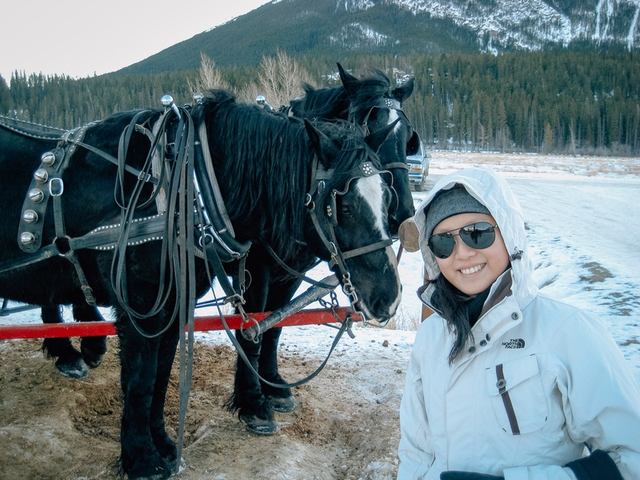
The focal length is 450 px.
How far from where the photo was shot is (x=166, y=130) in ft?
8.46

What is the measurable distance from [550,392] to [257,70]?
67.8m

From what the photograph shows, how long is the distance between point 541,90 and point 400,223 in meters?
79.5

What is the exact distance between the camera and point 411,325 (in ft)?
21.0

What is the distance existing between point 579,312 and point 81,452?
311 centimetres

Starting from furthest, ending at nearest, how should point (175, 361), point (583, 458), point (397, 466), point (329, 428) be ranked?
1. point (175, 361)
2. point (329, 428)
3. point (397, 466)
4. point (583, 458)

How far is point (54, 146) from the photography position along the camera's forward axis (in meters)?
2.79

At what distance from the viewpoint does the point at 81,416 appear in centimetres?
350

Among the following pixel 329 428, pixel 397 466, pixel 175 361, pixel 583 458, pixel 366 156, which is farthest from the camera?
pixel 175 361

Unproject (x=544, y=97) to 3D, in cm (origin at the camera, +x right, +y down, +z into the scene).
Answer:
(3308, -2105, 6706)

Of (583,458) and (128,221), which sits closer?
(583,458)

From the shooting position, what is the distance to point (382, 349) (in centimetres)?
474

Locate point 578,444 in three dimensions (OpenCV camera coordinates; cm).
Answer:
(77, 61, 136)

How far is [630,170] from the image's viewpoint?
27.2 m

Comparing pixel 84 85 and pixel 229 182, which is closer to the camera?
pixel 229 182

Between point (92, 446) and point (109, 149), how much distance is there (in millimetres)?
1998

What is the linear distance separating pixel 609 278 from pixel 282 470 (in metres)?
5.17

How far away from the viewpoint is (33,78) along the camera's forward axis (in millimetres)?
72062

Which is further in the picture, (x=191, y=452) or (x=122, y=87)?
(x=122, y=87)

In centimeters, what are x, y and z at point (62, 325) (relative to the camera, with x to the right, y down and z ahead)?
(-166, 55, 294)

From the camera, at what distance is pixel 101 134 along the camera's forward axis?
8.86ft

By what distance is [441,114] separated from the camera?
209 ft

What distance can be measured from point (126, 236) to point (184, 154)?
530 millimetres
